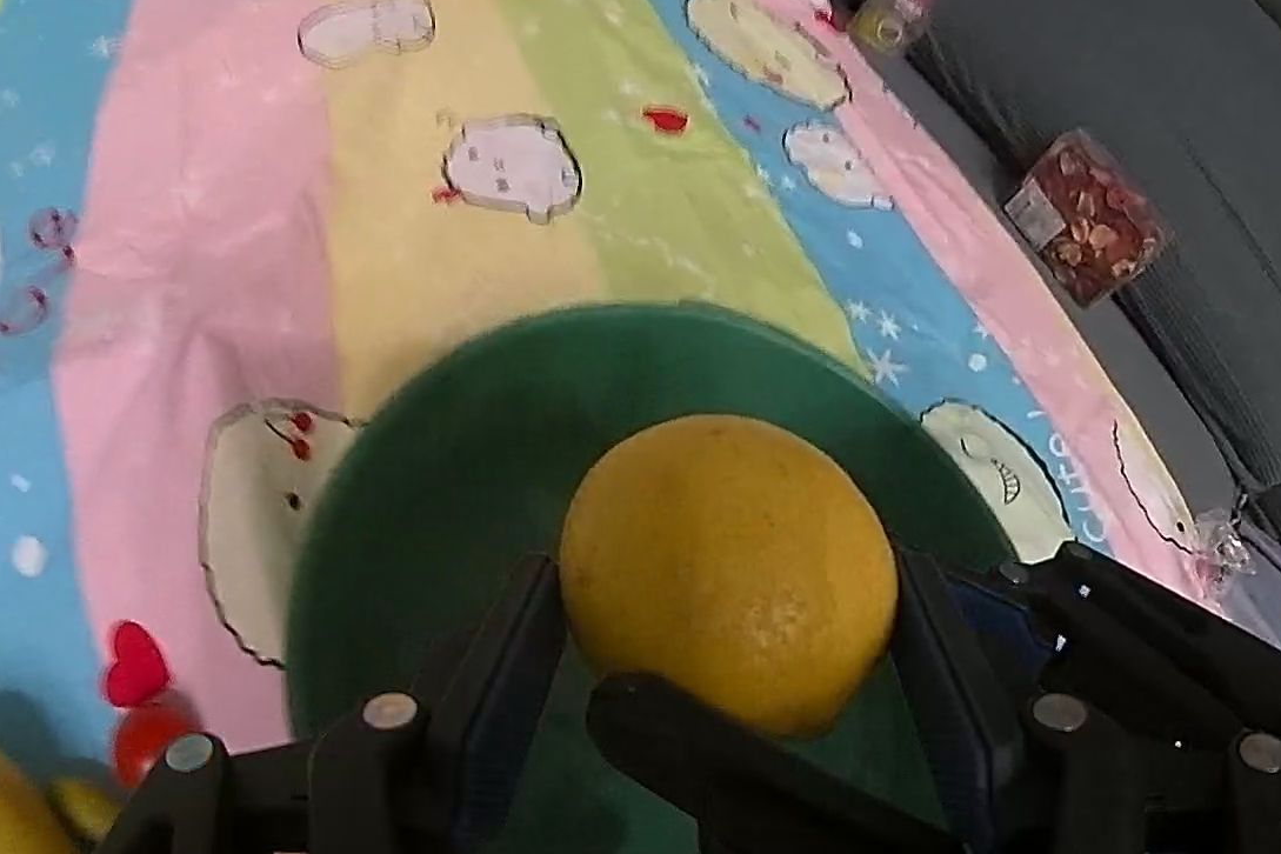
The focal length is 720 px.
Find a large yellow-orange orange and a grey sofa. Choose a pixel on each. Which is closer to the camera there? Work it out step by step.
Large yellow-orange orange: pixel (734, 575), depth ~ 9.5 cm
Grey sofa: pixel (1263, 117), depth ~ 51.5 cm
Depths: 9.5 < 51.5
Closer to the camera: large yellow-orange orange
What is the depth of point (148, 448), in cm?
16.6
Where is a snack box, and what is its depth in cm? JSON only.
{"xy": [1087, 217], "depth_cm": 52.2}
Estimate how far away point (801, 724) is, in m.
0.097
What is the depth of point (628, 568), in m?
0.099
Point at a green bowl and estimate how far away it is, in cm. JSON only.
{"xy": [405, 469], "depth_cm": 16.2}
